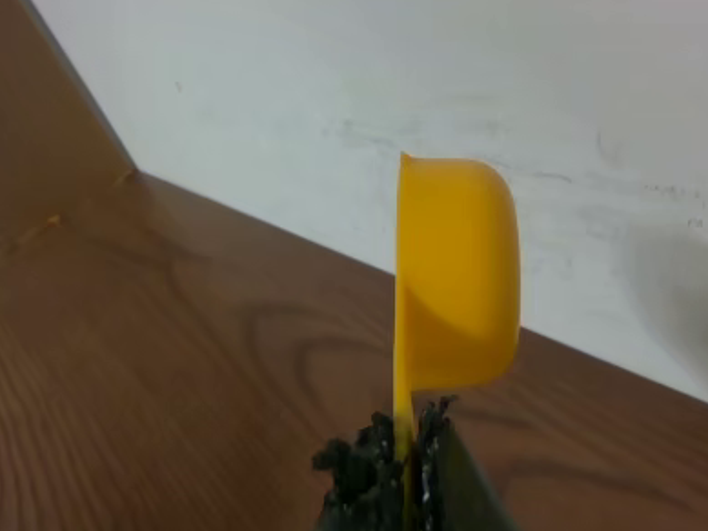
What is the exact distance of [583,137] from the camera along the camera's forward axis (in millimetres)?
281

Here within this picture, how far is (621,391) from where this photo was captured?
13.91 inches

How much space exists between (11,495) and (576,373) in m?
0.437

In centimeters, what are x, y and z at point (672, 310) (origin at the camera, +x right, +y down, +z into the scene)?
(17.1, 2.4, 30.6)

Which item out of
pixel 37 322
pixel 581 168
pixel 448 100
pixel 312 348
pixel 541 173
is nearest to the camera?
pixel 581 168

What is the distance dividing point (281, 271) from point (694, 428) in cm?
38.7

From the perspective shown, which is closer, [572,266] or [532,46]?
[532,46]

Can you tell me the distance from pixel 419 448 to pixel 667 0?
21.2cm

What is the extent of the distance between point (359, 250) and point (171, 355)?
0.638ft

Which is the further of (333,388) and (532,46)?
(333,388)

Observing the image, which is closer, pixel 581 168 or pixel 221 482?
pixel 581 168

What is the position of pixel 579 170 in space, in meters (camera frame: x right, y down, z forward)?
(0.116, -0.049, 0.296)

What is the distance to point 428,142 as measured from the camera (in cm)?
37.5

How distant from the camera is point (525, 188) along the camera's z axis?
33.3 centimetres

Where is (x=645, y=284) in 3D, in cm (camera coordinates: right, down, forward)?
(15.8, 1.0, 31.0)

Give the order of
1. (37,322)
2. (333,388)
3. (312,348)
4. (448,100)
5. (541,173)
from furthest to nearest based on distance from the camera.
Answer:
(37,322) > (312,348) > (333,388) > (448,100) > (541,173)

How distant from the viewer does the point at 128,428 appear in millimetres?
491

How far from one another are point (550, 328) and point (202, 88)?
0.401 meters

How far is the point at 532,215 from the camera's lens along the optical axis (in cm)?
34.3

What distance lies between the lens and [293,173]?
21.51 inches

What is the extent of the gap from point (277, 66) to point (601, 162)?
0.877 ft

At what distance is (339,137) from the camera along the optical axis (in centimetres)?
45.0

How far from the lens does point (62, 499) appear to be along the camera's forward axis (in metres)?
0.453
